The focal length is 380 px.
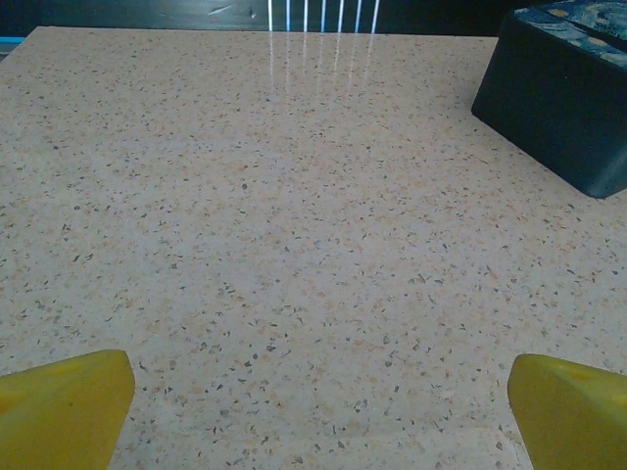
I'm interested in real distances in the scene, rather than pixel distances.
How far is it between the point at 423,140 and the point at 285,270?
0.157 meters

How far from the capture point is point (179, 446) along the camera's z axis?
0.145 m

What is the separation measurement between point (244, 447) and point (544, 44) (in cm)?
28.7

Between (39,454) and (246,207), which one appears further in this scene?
(246,207)

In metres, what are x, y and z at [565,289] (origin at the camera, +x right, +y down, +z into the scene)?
(0.135, 0.029, 0.203)

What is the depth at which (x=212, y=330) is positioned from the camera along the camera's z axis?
17.7 cm

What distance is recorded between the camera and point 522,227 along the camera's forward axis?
9.09 inches

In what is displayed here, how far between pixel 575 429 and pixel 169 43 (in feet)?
1.395

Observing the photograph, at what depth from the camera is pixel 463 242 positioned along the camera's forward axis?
221 mm

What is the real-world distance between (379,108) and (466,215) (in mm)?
127

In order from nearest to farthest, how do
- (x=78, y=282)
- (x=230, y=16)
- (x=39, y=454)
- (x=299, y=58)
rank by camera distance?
(x=39, y=454) → (x=78, y=282) → (x=299, y=58) → (x=230, y=16)

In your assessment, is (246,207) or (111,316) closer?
(111,316)

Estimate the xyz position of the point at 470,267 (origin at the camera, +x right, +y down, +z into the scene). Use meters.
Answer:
(0.086, 0.018, 0.209)

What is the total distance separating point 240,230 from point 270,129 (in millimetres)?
102

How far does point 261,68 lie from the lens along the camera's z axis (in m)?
0.349

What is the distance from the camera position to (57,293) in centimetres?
18.6

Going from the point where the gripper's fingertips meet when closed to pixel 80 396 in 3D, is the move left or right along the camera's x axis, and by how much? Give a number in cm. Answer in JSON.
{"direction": "left", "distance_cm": 4.8}

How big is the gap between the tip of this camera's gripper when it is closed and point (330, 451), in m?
0.074

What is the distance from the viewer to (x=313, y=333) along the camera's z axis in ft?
0.587

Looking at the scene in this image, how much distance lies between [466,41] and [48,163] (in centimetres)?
41.3

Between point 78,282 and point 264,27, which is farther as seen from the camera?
point 264,27

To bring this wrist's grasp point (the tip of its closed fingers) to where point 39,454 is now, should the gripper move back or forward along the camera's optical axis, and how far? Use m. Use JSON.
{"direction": "back", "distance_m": 0.028}

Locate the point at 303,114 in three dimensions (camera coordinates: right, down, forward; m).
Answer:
(-0.008, -0.095, 0.301)

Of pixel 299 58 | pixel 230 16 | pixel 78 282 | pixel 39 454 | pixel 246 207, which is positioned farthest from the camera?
pixel 230 16

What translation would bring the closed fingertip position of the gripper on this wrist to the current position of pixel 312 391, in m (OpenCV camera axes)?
(-0.002, 0.032, 0.069)

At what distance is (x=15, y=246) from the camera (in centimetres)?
20.4

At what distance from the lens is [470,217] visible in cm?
23.4
